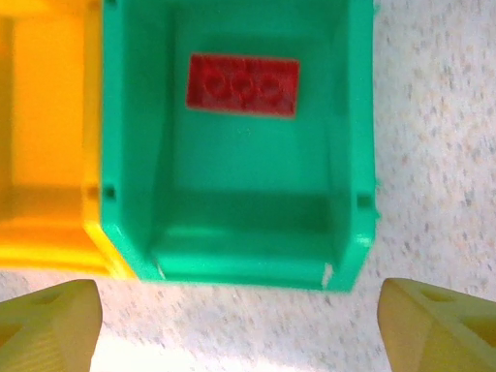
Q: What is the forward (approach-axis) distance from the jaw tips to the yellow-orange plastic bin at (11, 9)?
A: 19.8 centimeters.
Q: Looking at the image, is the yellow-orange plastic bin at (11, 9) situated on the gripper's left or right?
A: Left.
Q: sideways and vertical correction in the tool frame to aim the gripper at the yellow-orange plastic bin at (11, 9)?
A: Left by 14.9 centimeters, up by 5.1 centimeters.
